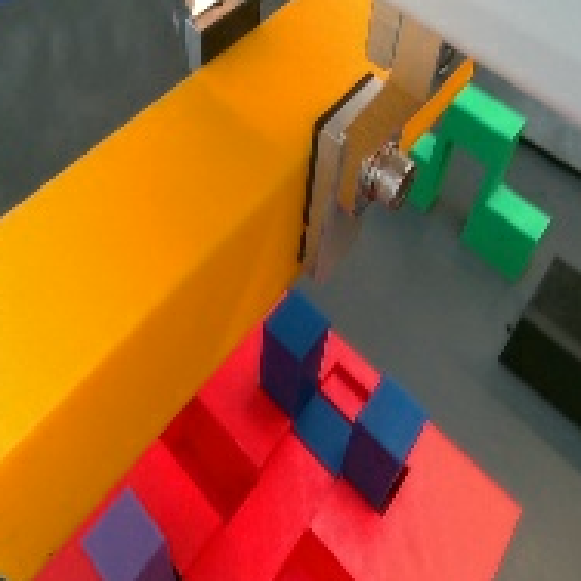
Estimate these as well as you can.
Tell me the distance from the viewpoint to the spot at 38,75. 0.376 meters
What distance separates the board at 443,530 from the camera? Write 'missing' for anything that's not in the picture. 0.305 meters
What is the depth value of the spot at 409,75? 0.116 meters
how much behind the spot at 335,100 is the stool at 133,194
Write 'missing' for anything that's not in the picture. missing
